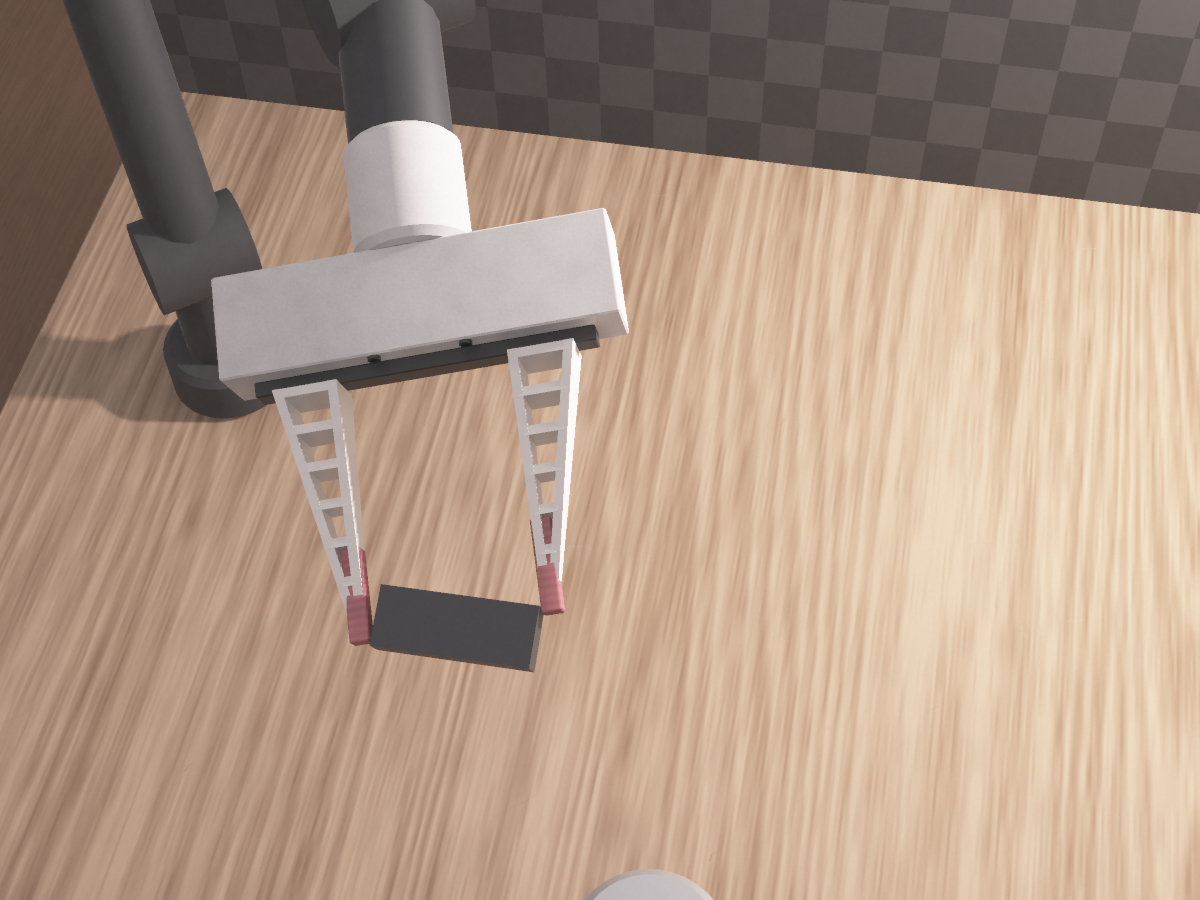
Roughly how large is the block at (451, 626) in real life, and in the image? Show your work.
Real size ≈ 5.9 cm
Opposite edges: (375, 615), (539, 639)
Apparent size = sqrt((539 - 375)^2 + (639 - 615)^2) = 166 px
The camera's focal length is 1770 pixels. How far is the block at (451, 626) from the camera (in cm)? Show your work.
Depth = focal length * real size / apparent size = 1770 * 5.9 / 166 = 62.9 cm
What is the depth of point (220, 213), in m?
0.933
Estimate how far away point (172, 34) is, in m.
1.141
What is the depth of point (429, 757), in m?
0.893
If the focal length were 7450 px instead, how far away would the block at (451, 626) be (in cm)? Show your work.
Depth = focal length * real size / apparent size = 7450 * 5.9 / 166 = 264.8 cm
